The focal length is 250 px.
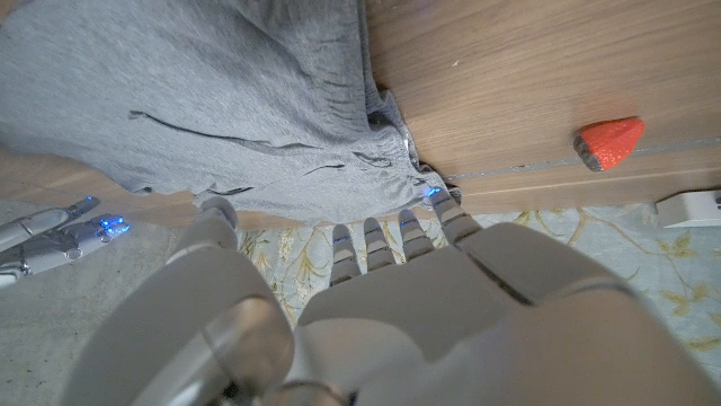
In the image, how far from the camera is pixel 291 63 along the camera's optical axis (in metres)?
0.18

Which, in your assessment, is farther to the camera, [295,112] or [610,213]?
[610,213]

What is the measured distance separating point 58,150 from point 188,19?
314mm

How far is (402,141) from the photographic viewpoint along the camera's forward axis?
26.3cm

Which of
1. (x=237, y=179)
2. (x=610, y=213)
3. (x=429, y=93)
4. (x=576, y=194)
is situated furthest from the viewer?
(x=610, y=213)

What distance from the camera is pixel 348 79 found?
0.601 ft

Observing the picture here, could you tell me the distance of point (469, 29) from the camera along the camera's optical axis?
15.9 centimetres

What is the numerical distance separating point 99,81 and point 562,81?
367 millimetres

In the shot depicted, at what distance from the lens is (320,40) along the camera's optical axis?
162 millimetres

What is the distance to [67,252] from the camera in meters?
0.30

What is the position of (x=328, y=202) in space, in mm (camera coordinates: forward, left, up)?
(510, 54, 12)

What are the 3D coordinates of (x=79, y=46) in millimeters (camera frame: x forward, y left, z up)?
(175, 191, 103)

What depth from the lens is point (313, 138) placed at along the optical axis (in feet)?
0.85

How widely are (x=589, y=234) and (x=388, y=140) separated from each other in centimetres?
52.1

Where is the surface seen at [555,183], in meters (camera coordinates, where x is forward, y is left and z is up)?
(0.397, -0.318, 0.038)

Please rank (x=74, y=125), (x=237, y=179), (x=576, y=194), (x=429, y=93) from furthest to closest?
(x=576, y=194) > (x=237, y=179) > (x=74, y=125) > (x=429, y=93)

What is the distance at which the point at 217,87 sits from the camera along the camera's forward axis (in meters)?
0.20

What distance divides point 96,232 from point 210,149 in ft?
0.65

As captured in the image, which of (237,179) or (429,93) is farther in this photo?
(237,179)

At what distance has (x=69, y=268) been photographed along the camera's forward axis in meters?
0.69

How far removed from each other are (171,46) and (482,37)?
0.684 ft

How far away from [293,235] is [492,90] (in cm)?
74.9

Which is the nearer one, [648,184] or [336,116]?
[336,116]
